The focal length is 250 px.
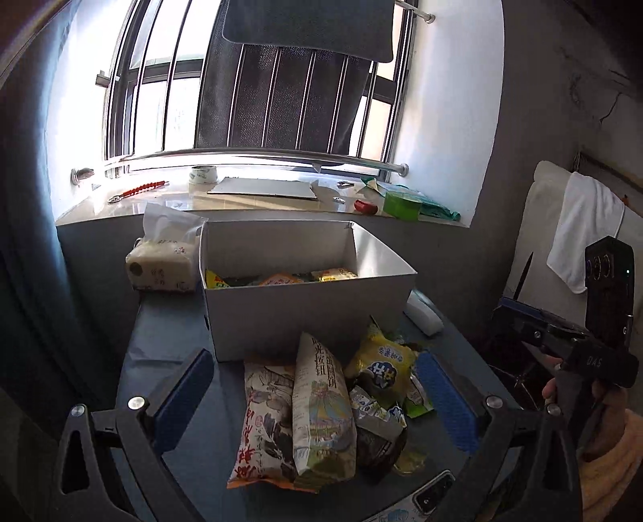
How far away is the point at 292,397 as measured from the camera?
0.760 feet

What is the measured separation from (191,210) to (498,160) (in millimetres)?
875

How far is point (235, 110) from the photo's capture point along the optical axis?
0.68 meters

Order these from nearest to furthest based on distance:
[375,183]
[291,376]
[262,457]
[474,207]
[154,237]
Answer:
[262,457]
[291,376]
[154,237]
[474,207]
[375,183]

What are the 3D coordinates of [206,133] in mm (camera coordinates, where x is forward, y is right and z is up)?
(698, -387, 507)

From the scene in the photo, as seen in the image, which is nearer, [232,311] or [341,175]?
[232,311]

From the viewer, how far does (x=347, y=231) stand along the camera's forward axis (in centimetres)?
48.8

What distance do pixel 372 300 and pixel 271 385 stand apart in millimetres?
171

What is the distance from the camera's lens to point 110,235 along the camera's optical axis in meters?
0.38

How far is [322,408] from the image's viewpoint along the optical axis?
0.20 metres

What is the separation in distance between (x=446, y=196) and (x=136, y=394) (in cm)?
98.5

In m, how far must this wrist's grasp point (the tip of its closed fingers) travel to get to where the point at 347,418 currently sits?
0.11

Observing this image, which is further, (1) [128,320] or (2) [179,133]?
(2) [179,133]

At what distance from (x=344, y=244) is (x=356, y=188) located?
0.41m

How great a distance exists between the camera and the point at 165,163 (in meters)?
0.72

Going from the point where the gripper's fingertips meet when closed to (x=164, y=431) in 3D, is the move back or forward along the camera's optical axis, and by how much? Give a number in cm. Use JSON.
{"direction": "back", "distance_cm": 7.1}

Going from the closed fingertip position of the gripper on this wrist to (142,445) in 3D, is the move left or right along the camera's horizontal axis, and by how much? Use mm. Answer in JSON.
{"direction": "left", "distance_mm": 48}

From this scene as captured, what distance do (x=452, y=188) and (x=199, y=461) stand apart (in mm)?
958

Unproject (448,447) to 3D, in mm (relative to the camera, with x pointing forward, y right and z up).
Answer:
(220, 163, -211)

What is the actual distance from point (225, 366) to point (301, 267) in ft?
0.85

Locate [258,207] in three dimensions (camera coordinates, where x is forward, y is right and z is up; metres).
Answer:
(0.486, -0.120, 0.146)

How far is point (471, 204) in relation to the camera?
0.67m

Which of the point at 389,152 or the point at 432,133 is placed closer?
the point at 432,133

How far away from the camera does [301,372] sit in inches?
9.74

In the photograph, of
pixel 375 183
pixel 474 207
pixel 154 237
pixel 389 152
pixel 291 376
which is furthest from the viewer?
pixel 389 152

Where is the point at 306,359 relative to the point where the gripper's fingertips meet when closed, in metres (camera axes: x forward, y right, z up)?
(0.125, -0.010, -0.052)

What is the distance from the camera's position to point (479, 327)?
1067mm
